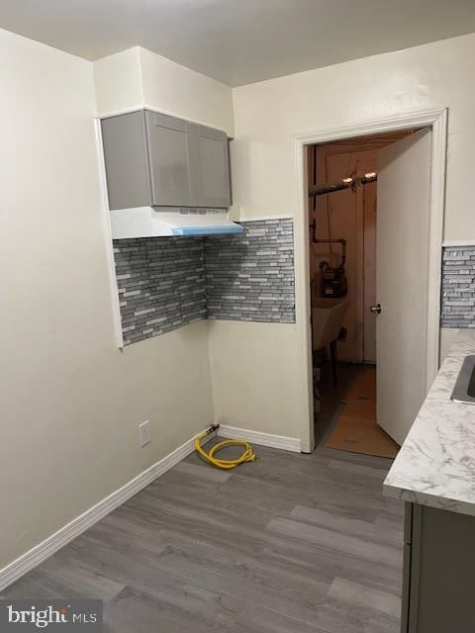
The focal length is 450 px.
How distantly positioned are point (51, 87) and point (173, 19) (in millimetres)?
645

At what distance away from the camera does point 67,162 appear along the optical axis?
215 centimetres

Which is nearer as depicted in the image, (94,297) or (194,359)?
(94,297)

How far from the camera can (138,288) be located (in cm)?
255

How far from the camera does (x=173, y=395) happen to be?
2.88m

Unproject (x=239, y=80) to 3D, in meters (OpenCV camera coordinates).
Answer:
(0.01, -1.39, 2.67)

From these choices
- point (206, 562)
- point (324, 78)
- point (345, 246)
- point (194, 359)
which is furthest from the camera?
point (345, 246)

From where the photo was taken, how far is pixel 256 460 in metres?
2.93

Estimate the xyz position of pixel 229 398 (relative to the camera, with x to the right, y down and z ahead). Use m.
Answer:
(-0.06, 0.58, 3.23)

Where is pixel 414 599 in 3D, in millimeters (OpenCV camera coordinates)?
(449, 721, 1155)

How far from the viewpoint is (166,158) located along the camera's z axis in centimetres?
225

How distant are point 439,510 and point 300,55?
86.7 inches

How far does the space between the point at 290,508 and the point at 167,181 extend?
5.93 feet

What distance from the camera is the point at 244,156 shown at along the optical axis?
9.34 feet

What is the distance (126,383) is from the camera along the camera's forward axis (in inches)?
99.6

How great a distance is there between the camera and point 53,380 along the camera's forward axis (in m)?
2.14

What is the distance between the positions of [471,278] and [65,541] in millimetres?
2435

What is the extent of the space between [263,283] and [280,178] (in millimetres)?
654

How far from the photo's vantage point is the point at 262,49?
2.23 metres

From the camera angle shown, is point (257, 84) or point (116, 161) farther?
point (257, 84)

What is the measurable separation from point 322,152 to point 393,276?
7.49ft

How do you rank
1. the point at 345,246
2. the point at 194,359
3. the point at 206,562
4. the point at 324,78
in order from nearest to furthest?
the point at 206,562, the point at 324,78, the point at 194,359, the point at 345,246
